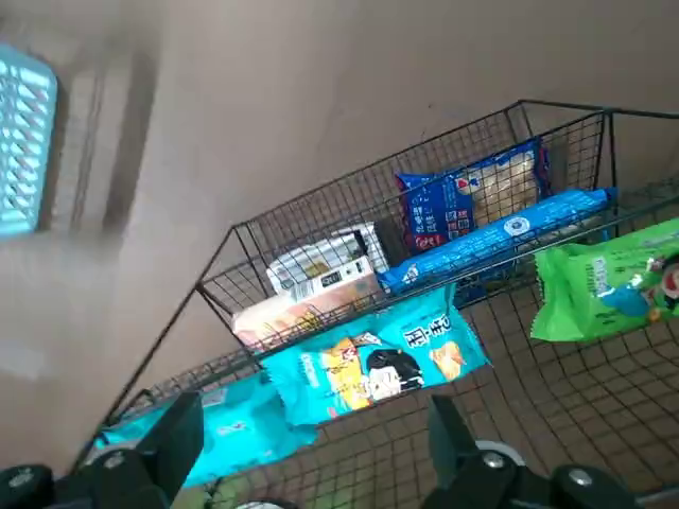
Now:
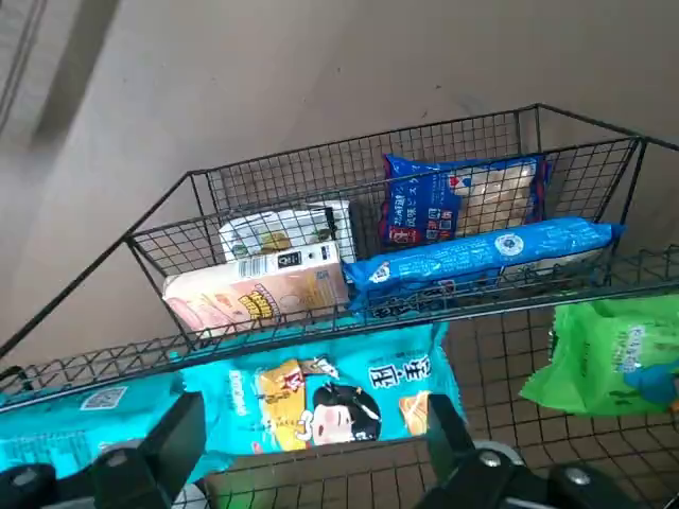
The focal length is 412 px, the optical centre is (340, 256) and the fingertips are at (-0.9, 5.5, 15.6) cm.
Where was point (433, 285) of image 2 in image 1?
[458, 275]
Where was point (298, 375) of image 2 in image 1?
[352, 348]
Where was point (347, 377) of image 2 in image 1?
[388, 343]
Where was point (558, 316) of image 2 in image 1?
[540, 265]
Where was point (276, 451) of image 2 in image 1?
[347, 412]
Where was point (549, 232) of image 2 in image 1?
[550, 208]
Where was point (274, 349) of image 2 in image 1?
[329, 330]
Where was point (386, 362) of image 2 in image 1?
[415, 325]
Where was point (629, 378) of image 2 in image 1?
[606, 300]
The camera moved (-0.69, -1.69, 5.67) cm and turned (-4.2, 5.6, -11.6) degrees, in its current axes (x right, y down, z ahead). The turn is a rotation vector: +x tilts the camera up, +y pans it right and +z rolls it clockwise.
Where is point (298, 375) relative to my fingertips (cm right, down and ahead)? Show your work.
Same point in image 1: (352, 348)
Lens distortion: small
Without the rotation = (352, 348) rotated by (4.2, -5.6, 11.6) degrees = (296, 314)
Disparity in y = 314 - 375 = -61 px
Pixels from centre = 314 - 256 = 58 px
Depth = (focal length * move down - pixels from centre * move ahead) / disparity = (412 * (-1.69) - 58 * 5.67) / (-61) = (-696.28 - 328.86) / (-61) = -1025.14 / (-61) = 16.8 cm
Right of the camera = (x - centre x) * depth / focal length = (298 - 340) * 16.8 / 412 = -1.7 cm
Down from the camera = (y - centre y) * depth / focal length = (375 - 256) * 16.8 / 412 = 4.9 cm
From the fingertips = (right, down, depth) - fingertips = (-1.7, 4.9, 16.8) - (-0.9, 5.5, 15.6) = (-0.8, -0.6, 1.2) cm
Would the fingertips close on that exact spot? maybe
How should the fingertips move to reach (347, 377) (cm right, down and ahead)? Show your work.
Same point in image 1: (388, 343)
Lens distortion: small
Without the rotation = (388, 343) rotated by (4.2, -5.6, 11.6) degrees = (332, 315)
Disparity in y = 315 - 377 = -62 px
Pixels from centre = 315 - 256 = 59 px
Depth = (focal length * move down - pixels from centre * move ahead) / disparity = (412 * (-1.69) - 59 * 5.67) / (-62) = (-696.28 - 334.53) / (-62) = -1030.81 / (-62) = 16.6 cm
Right of the camera = (x - centre x) * depth / focal length = (347 - 340) * 16.6 / 412 = 0.3 cm
Down from the camera = (y - centre y) * depth / focal length = (377 - 256) * 16.6 / 412 = 4.9 cm
From the fingertips = (right, down, depth) - fingertips = (0.3, 4.9, 16.6) - (-0.9, 5.5, 15.6) = (1.2, -0.6, 1.0) cm
Would the fingertips close on that exact spot? maybe
